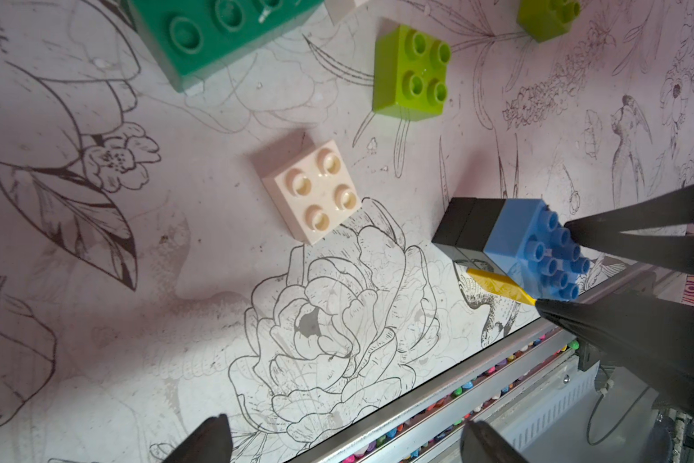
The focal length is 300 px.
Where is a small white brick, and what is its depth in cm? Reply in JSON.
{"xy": [310, 188], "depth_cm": 12.4}
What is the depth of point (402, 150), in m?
0.172
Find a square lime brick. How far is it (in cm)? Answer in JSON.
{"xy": [412, 57], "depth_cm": 14.0}
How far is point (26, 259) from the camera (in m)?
0.101
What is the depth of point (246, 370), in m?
0.149
